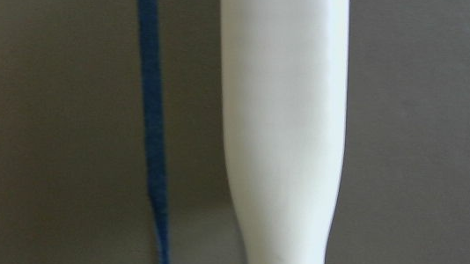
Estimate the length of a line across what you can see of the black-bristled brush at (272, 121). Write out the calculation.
Actual size ~ 3.2 cm
Edges: (223, 121), (345, 121)
Size in the image = 345 - 223 = 122 px
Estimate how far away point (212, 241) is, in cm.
19.5
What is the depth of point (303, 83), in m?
0.10
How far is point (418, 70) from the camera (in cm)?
17.7
